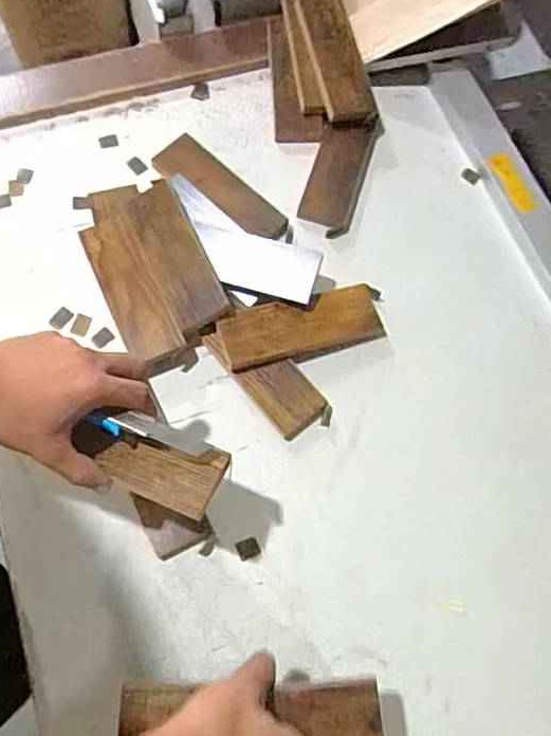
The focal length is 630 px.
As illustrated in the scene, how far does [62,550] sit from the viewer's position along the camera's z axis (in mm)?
615

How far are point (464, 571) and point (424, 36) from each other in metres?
0.64

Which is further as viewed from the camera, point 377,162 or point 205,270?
point 377,162

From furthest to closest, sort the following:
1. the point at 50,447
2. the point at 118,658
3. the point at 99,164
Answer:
the point at 99,164
the point at 118,658
the point at 50,447

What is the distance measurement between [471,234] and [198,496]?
0.49 meters

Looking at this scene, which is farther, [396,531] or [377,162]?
[377,162]

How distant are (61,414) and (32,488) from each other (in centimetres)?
19.3

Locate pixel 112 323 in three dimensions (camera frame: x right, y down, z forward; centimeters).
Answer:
(-18.2, -5.0, 69.6)

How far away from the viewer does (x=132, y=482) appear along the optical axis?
0.51m

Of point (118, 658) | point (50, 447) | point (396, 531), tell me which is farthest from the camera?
point (396, 531)

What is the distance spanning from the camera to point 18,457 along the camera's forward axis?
63.4cm

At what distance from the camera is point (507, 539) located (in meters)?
0.64

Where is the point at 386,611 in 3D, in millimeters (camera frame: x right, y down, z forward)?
(106, 234, 614)

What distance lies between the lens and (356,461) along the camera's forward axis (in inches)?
26.01

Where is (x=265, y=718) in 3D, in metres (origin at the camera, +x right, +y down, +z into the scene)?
(-0.007, 0.249, 0.453)

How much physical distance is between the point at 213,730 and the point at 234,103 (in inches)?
27.77

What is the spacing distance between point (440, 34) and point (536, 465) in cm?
53.8

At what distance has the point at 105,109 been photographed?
790mm

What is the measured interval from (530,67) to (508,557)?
1.04 m

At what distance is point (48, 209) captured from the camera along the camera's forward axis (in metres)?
0.74

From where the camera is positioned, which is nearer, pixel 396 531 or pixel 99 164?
pixel 396 531

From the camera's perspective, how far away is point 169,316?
663mm

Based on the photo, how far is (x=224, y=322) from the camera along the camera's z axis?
0.67 meters
